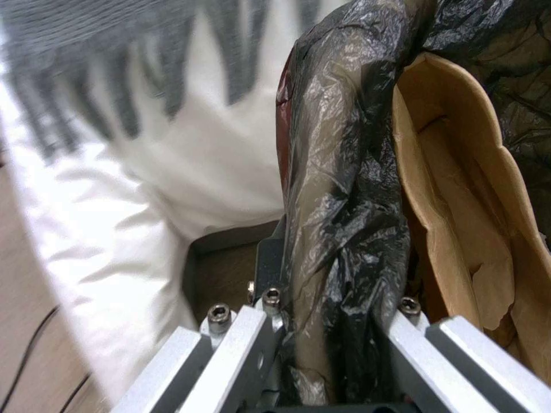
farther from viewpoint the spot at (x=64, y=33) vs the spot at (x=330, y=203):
spot at (x=64, y=33)
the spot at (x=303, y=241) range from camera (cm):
9
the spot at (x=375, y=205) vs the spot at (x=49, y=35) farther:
spot at (x=49, y=35)
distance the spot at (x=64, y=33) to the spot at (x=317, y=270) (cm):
26
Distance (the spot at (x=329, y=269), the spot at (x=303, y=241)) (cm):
1
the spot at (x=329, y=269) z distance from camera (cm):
8
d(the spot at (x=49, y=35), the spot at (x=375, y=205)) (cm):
27
